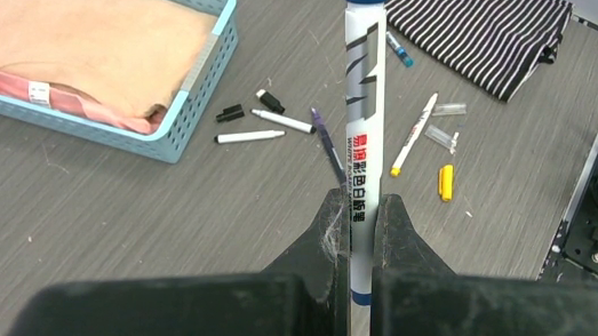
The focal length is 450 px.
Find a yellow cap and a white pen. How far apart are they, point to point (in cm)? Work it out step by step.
Yellow cap: at (447, 173), depth ≈ 52.4 cm
White pen: at (416, 128), depth ≈ 55.1 cm
Difference in the image plane ≈ 6.2 cm
Depth difference = 55.1 - 52.4 = 2.7 cm
Distance = √(difference in the image plane² + depth difference²) = √(6.2² + 2.7²) = 6.8 cm
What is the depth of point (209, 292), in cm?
3.8
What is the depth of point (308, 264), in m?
0.086
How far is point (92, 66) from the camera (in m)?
0.489
